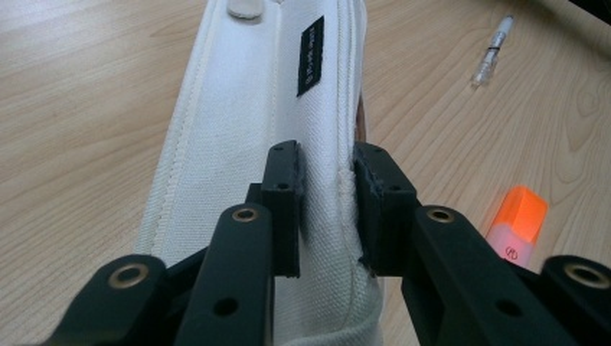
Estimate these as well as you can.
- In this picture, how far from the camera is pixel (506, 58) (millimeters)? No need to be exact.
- around 311mm
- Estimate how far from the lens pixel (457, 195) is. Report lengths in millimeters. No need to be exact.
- around 209mm
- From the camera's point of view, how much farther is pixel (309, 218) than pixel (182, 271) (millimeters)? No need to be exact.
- around 33mm
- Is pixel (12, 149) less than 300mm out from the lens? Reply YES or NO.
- YES
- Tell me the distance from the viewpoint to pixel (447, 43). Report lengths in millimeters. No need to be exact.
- around 300mm
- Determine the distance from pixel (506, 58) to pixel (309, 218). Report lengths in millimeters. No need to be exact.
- around 318mm
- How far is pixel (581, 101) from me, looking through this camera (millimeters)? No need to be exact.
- around 300mm
